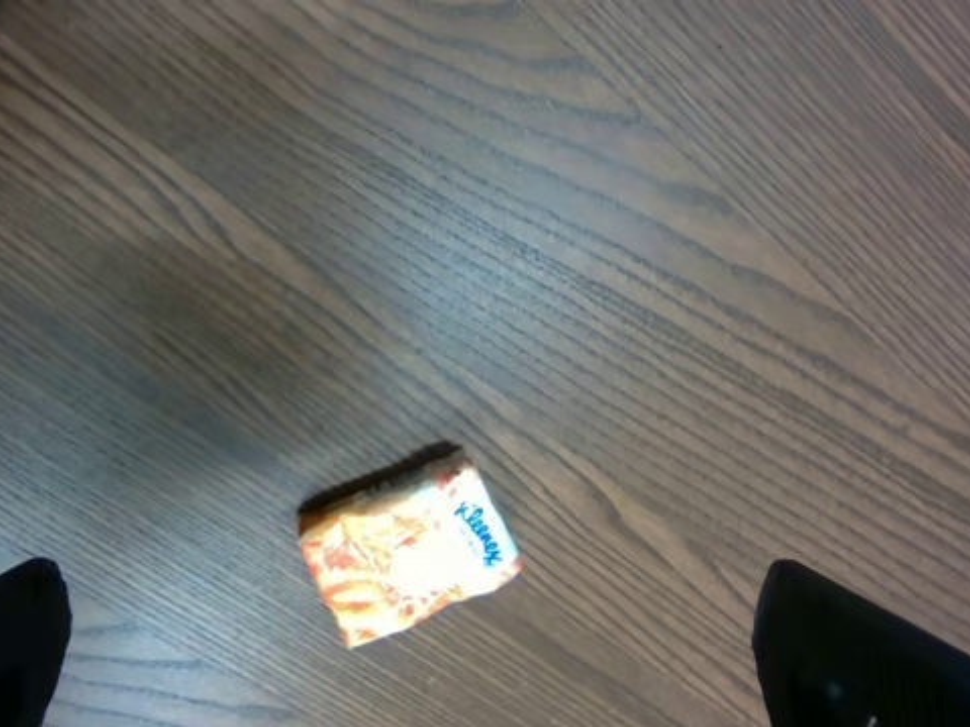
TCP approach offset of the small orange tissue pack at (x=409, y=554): 0.120 m
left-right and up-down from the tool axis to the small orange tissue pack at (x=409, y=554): Right 0.003 m and down 0.101 m
